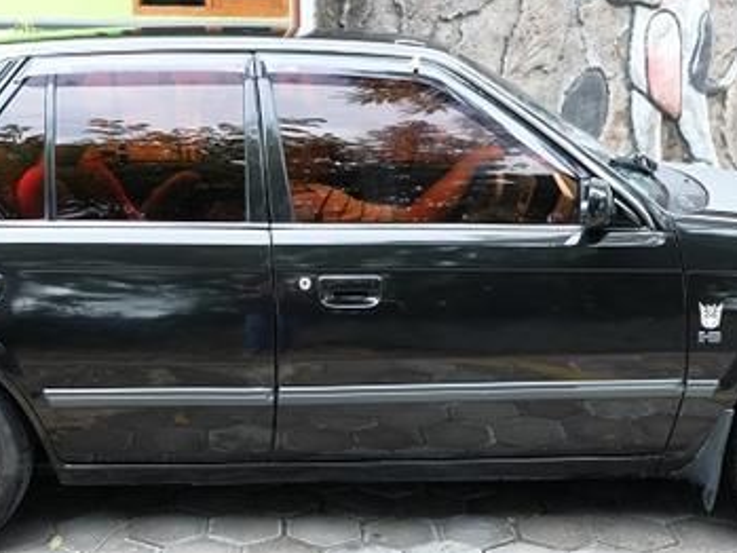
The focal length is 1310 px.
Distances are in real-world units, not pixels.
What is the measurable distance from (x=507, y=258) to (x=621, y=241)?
1.11 ft

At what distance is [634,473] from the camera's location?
4.10 metres

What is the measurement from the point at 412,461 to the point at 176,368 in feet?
2.55

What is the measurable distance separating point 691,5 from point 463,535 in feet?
16.9

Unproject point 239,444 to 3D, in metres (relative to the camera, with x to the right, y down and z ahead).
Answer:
(-0.39, 0.50, 3.88)

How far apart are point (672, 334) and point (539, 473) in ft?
1.91

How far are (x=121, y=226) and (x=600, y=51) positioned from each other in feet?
16.3

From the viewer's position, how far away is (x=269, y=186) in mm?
3819

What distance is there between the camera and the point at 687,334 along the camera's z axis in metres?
3.92

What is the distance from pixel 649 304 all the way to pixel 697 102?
4868 millimetres

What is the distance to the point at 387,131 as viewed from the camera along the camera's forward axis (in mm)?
3907

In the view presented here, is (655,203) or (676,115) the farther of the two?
(676,115)

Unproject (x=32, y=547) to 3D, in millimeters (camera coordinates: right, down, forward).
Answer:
(-1036, 837, 3967)

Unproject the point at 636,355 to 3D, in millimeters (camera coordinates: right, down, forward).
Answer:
(786, 234, 3925)

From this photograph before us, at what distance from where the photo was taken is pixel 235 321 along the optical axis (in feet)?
12.4

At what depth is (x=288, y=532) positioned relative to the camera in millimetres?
4119

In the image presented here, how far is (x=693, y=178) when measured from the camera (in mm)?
4565

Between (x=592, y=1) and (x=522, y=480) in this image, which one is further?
(x=592, y=1)

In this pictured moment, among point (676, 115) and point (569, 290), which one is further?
point (676, 115)

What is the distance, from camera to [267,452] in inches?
154

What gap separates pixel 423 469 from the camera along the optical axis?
13.1ft
